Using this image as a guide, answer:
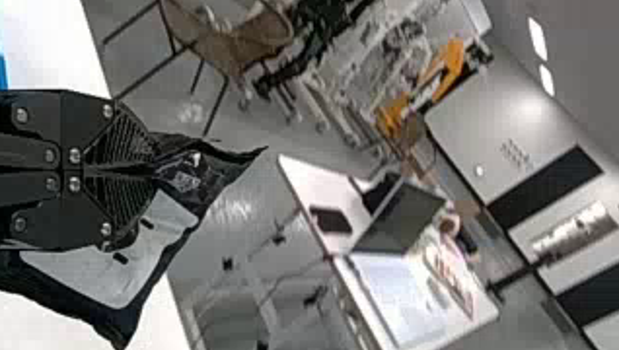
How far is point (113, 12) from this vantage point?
244.9 centimetres

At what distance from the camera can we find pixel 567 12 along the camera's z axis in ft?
16.321

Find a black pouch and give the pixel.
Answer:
(102, 277)

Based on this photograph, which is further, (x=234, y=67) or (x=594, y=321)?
(x=594, y=321)

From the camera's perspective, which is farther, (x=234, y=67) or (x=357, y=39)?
(x=357, y=39)

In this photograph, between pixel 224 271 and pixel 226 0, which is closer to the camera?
pixel 224 271

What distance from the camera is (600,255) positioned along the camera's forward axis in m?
7.941

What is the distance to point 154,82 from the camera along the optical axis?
91.18 inches

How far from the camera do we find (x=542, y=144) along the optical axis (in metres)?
7.826

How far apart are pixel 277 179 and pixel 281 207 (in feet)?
0.842

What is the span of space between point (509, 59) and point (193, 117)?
714.0cm

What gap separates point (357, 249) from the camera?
1.075 m

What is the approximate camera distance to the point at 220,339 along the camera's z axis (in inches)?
59.97

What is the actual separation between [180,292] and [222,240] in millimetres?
406

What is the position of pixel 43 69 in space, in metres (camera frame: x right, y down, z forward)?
(-0.364, -0.146, 0.556)

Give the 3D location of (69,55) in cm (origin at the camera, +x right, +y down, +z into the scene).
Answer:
(-36.4, -18.1, 61.7)

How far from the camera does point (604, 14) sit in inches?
168.63

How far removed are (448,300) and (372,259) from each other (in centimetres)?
43.5
